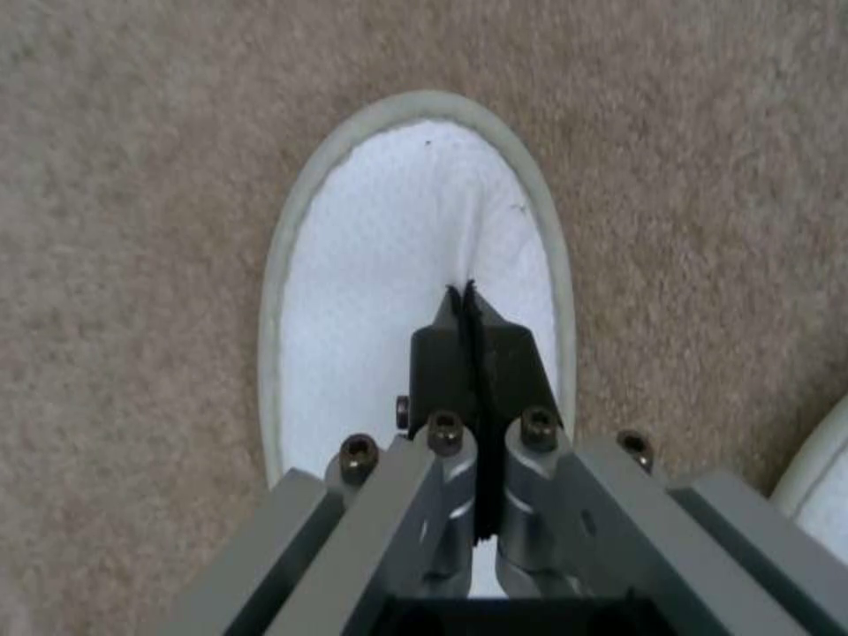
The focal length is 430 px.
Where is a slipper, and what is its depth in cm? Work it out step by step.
Pixel: (422, 197)
Opposite edges: (261, 301), (566, 252)
Apparent size = sqrt((566 - 261)**2 + (301 - 252)**2) = 309 px
Physical size ~ 11.4 cm
Depth = focal length * physical size / apparent size = 430 * 11.4 / 309 = 15.9 cm
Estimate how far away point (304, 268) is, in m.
0.15
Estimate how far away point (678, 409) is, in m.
0.17
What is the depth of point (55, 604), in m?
0.17
